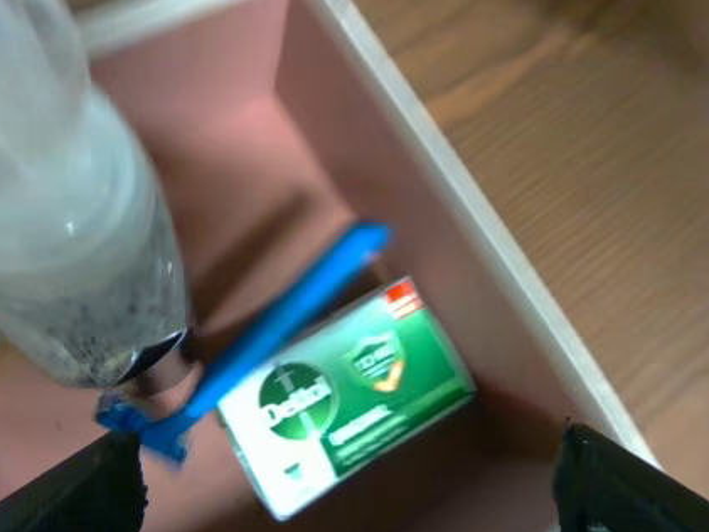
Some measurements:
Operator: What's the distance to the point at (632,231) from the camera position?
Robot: Around 278 millimeters.
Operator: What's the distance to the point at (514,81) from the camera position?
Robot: Around 283 millimeters.
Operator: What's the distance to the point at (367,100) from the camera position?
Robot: Around 175 millimeters.
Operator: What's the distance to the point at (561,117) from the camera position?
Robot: Around 284 millimeters.
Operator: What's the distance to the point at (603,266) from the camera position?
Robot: Around 269 millimeters.
